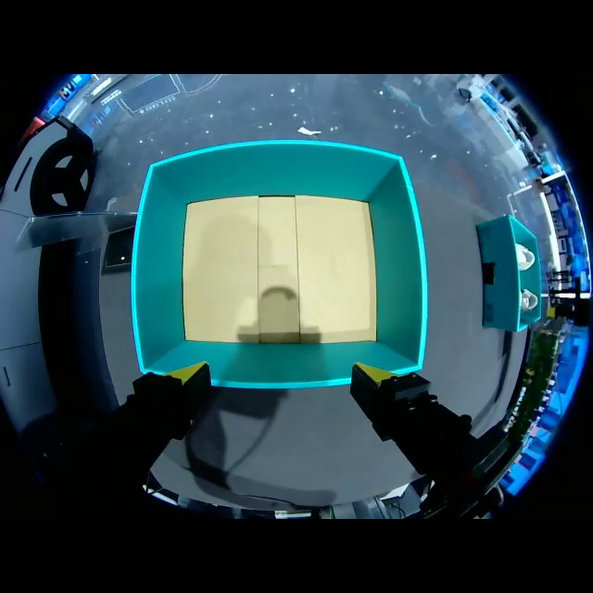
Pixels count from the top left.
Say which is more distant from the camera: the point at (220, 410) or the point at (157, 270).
the point at (220, 410)
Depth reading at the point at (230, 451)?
around 0.336 meters
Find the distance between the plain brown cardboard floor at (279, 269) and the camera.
around 0.330 meters
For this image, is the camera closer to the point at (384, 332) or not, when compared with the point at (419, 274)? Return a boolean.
false
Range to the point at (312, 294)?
around 0.333 meters
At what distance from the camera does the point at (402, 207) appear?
around 0.224 meters
